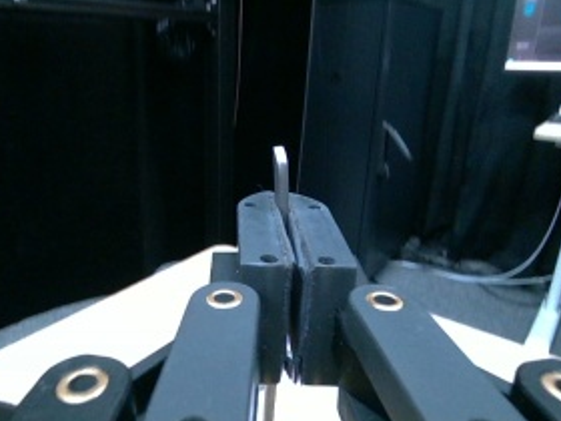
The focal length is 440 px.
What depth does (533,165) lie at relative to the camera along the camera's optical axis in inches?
72.28

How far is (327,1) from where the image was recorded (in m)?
1.508

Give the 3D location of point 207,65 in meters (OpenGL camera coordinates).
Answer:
(-0.256, 0.506, -1.486)

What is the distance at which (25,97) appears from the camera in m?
1.062

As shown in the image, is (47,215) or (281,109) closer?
(47,215)

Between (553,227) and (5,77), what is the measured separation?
1.971 metres

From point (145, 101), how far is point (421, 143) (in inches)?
47.46

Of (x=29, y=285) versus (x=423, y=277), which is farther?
(x=423, y=277)

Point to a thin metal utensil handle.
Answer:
[279,183]

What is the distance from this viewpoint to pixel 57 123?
114.5cm

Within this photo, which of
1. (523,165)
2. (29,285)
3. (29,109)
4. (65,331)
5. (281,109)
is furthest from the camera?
(523,165)

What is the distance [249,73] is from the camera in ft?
4.923

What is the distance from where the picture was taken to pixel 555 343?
1537mm

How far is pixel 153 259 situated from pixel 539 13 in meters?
1.588

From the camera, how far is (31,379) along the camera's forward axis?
16.60 inches

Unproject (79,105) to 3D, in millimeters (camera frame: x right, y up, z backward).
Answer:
(-575, 301, -1188)

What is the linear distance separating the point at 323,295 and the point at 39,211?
50.25 inches

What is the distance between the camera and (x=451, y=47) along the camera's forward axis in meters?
1.917
